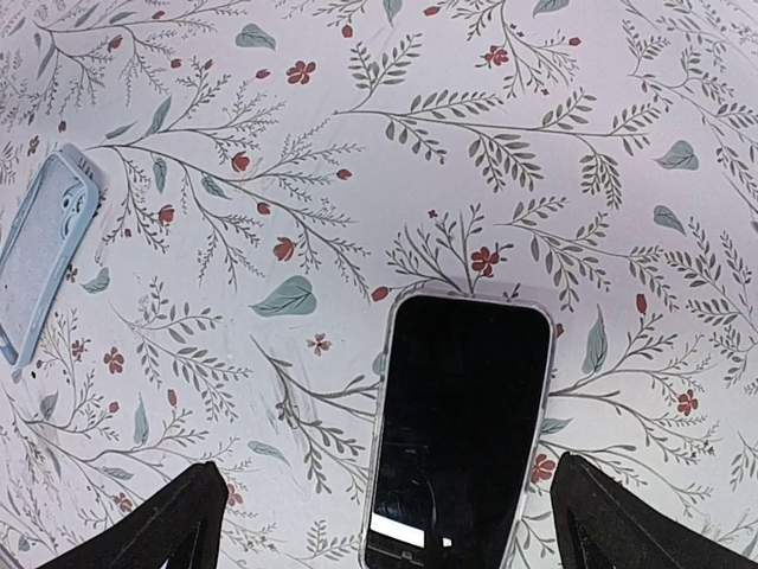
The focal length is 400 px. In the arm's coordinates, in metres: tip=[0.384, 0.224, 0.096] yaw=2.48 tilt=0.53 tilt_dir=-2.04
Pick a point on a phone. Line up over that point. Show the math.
Phone: at (462, 408)
Going straight down, the gripper lands at: (405, 413)
Gap right in the image ≈ 0.025 m
Gap up in the image ≈ 0.002 m
Image right, in the arm's axes = (cos(yaw), sin(yaw)) = (cos(2.48), sin(2.48)) = (-0.789, 0.614)
Image up, in the arm's axes = (-sin(yaw), cos(yaw)) = (-0.614, -0.789)
Move = gap right · image right + gap up · image up = 0.025 · (-0.789, 0.614) + 0.002 · (-0.614, -0.789) = (-0.021, 0.014) m
Goal = tip + move = (0.384, 0.224) + (-0.021, 0.014) = (0.363, 0.238) m
Length of the move = √((-0.021)² + 0.014²) = 0.025 m
Lined up before moving (within 0.02 m)? 0.025 ≥ 0.02, so no
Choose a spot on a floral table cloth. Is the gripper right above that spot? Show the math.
Floral table cloth: at (312, 160)
Going straight down, the gripper lands at: (405, 413)
Gap right in the image ≈ -0.044 m
Gap up in the image ≈ 0.122 m
Image right, in the arm's axes = (cos(yaw), sin(yaw)) = (cos(2.48), sin(2.48)) = (-0.789, 0.614)
Image up, in the arm's axes = (-sin(yaw), cos(yaw)) = (-0.614, -0.789)
Move = gap right · image right + gap up · image up = -0.044 · (-0.789, 0.614) + 0.122 · (-0.614, -0.789) = (-0.040, -0.123) m
Goal = tip + move = (0.384, 0.224) + (-0.040, -0.123) = (0.344, 0.101) m
Length of the move = √((-0.040)² + (-0.123)²) = 0.129 m
Lined up (within 0.02 m)? 0.129 ≥ 0.02, so no
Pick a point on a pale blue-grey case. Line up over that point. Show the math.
Pale blue-grey case: at (59, 204)
Going straight down, the gripper lands at: (405, 413)
Gap right in the image ≈ -0.230 m
Gap up in the image ≈ 0.120 m
Image right, in the arm's axes = (cos(yaw), sin(yaw)) = (cos(2.48), sin(2.48)) = (-0.789, 0.614)
Image up, in the arm's axes = (-sin(yaw), cos(yaw)) = (-0.614, -0.789)
Move = gap right · image right + gap up · image up = -0.230 · (-0.789, 0.614) + 0.120 · (-0.614, -0.789) = (0.108, -0.236) m
Goal = tip + move = (0.384, 0.224) + (0.108, -0.236) = (0.492, -0.012) m
Length of the move = √(0.108² + (-0.236)²) = 0.260 m
Lined up before moving (within 0.02 m)? 0.260 ≥ 0.02, so no
